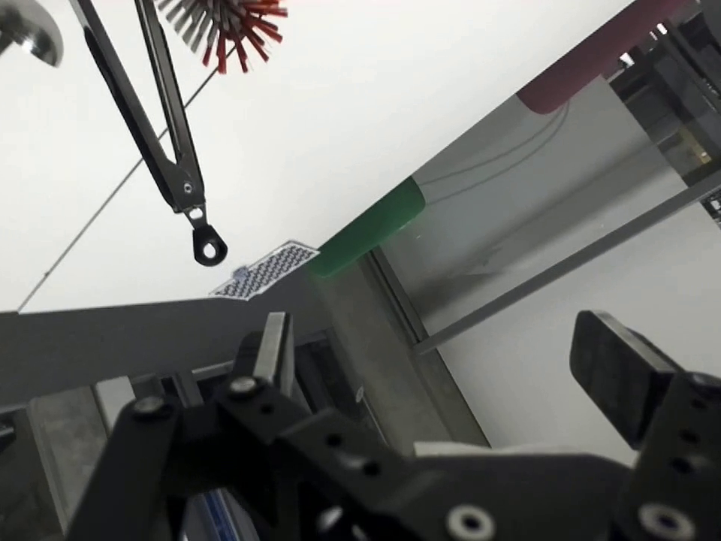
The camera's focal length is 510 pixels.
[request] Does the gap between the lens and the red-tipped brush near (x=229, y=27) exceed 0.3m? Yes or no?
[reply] Yes.
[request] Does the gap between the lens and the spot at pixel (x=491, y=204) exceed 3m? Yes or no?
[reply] No.
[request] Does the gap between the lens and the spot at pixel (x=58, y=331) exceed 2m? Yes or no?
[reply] Yes.
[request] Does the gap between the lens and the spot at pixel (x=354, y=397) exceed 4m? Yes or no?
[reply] Yes.
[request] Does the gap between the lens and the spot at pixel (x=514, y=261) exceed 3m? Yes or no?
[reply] No.
